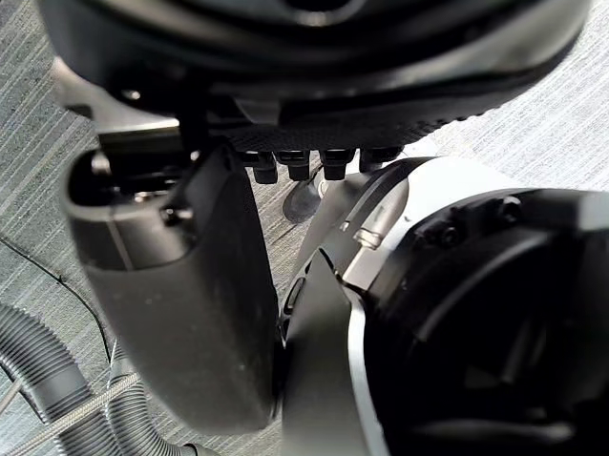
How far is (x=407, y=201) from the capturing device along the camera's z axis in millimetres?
96

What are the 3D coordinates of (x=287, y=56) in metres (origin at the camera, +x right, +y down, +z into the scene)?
(-0.003, -0.027, 0.046)

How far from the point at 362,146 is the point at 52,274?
778 mm

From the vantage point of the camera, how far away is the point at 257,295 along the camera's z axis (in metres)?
0.070

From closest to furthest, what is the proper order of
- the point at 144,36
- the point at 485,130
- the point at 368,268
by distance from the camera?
the point at 144,36 < the point at 368,268 < the point at 485,130

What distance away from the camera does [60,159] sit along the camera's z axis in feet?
1.905

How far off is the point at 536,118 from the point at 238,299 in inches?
28.79

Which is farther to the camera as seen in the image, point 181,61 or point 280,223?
point 280,223

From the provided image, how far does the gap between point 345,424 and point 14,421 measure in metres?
1.030

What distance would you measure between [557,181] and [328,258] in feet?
2.340

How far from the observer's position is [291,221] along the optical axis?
1.989 ft

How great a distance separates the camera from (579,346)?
0.208 feet

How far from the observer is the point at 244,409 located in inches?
2.72

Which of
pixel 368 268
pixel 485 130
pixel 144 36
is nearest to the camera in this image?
pixel 144 36

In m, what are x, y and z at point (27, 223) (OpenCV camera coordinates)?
(-0.574, -0.009, 0.603)

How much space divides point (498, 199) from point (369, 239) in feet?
0.126

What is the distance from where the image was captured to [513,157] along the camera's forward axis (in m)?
0.580

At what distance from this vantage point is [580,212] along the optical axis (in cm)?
7.5

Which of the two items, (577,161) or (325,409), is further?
(577,161)

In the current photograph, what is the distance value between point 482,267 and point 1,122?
33.01 inches

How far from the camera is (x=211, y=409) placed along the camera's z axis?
2.54 inches

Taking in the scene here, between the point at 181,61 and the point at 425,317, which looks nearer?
the point at 181,61

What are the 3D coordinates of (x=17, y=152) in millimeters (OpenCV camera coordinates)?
(-570, -151, 578)
